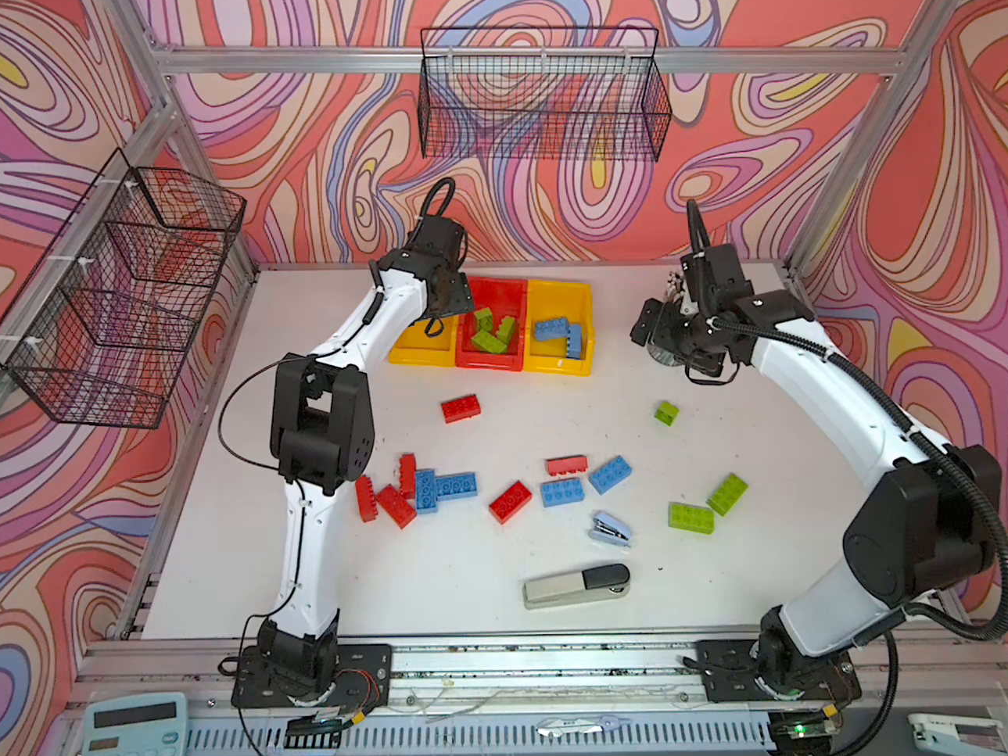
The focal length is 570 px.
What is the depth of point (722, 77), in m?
0.99
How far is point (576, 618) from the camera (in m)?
0.79
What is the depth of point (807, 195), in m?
1.17
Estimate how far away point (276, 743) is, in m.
0.70
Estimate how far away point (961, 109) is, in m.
0.84
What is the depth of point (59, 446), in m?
0.74
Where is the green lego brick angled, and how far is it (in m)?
(731, 490), 0.895 m
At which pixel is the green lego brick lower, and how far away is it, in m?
(697, 520), 0.867 m
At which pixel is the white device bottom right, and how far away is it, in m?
(948, 736), 0.684 m
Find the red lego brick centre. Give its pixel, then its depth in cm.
(514, 498), 89.3 cm
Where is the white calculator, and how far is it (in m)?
(119, 728), 0.693 m
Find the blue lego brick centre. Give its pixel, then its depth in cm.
(563, 491), 90.2 cm
